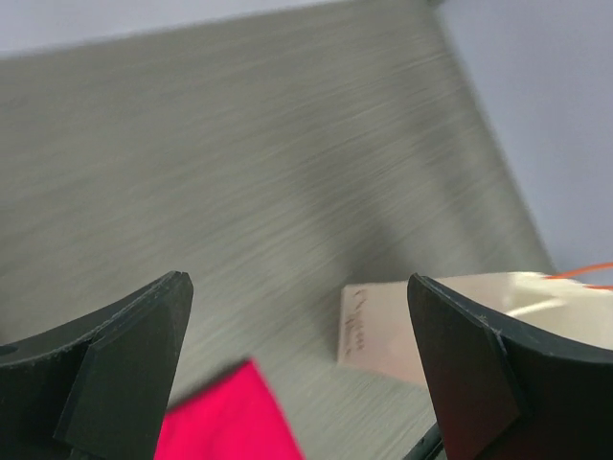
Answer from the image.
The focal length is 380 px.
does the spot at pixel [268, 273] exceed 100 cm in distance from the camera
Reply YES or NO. NO
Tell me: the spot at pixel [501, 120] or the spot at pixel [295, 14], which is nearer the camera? spot at pixel [295, 14]
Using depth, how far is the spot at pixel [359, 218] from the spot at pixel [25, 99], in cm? 45.5
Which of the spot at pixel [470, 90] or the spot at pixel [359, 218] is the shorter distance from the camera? spot at pixel [359, 218]
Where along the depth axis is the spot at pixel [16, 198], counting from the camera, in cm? 39.5
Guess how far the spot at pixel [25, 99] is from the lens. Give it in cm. 41.3
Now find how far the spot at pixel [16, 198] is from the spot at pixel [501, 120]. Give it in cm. 87.9
